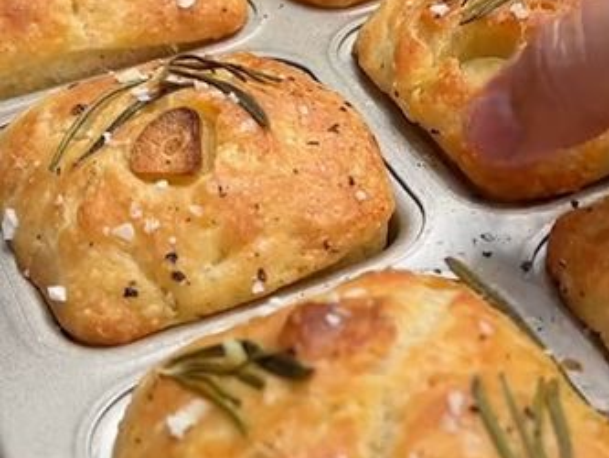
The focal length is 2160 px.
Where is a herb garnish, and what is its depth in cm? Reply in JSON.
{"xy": [165, 88], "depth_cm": 37.6}
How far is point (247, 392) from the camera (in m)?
0.315
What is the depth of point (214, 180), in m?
0.361
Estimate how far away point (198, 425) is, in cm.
31.5
